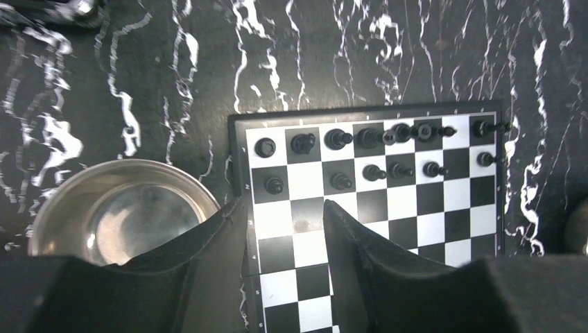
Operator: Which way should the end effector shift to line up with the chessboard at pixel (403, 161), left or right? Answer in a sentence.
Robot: The chessboard at pixel (403, 161) lies to the gripper's right.
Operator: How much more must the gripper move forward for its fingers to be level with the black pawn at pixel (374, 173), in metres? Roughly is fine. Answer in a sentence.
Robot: The forward distance from the fingertips along the gripper's pointing direction to the black pawn at pixel (374, 173) is 0.09 metres.
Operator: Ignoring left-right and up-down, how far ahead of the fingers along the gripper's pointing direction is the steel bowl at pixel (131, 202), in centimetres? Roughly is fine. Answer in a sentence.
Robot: Looking down the gripper's axis, the fingertips are behind the steel bowl at pixel (131, 202) by 6 centimetres.
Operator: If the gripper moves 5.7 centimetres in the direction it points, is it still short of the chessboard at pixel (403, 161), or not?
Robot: Yep.
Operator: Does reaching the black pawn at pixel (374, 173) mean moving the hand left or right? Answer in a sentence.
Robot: In this image, the black pawn at pixel (374, 173) sits on the gripper's right.
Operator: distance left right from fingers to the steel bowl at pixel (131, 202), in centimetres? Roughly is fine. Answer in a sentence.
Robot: The lateral offset of the steel bowl at pixel (131, 202) from the gripper fingertips is 13 centimetres to the left.
